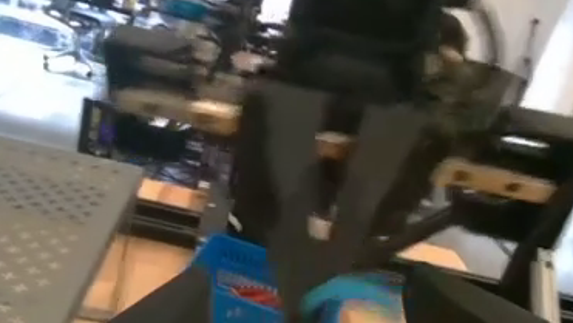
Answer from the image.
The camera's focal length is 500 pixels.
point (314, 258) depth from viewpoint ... 143 millimeters.
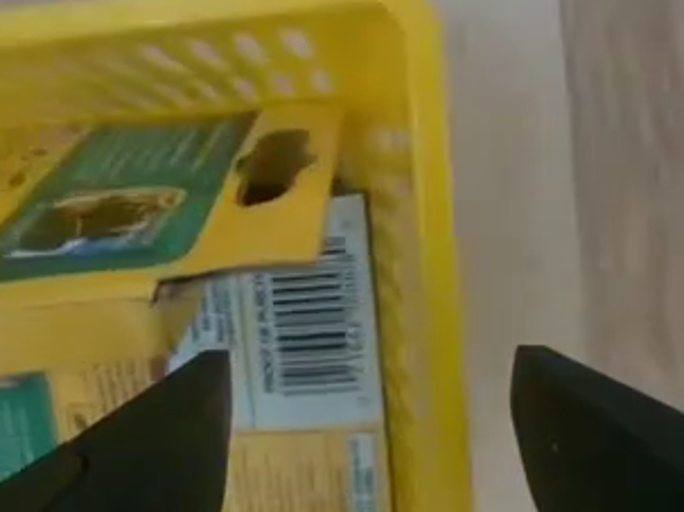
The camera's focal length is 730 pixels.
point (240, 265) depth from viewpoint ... 87 millimeters.
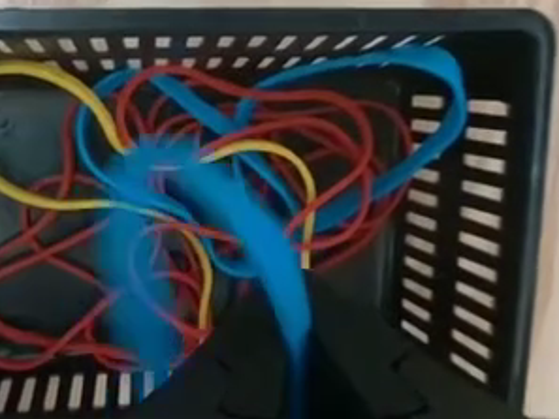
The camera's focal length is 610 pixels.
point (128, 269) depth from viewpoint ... 178 millimeters.
